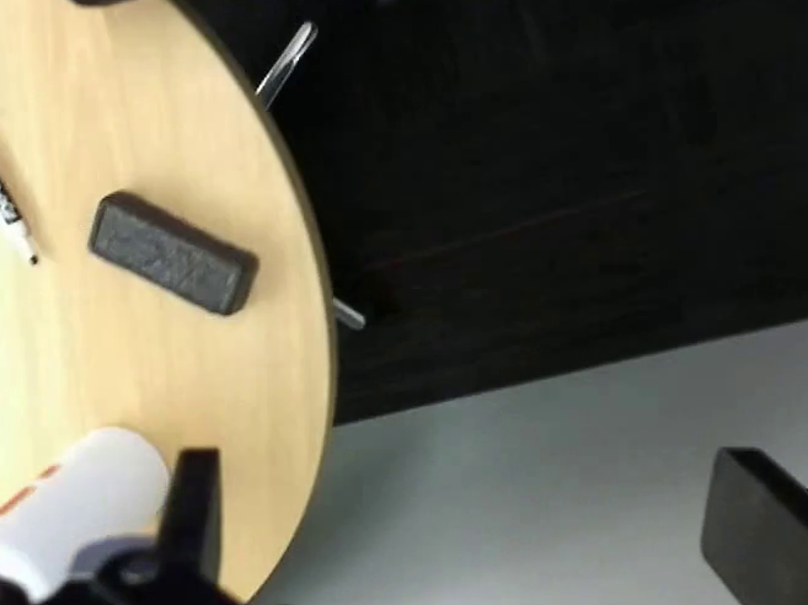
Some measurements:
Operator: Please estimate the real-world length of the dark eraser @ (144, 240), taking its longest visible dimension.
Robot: 5 inches.
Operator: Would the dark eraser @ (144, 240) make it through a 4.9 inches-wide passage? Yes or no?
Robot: Yes.
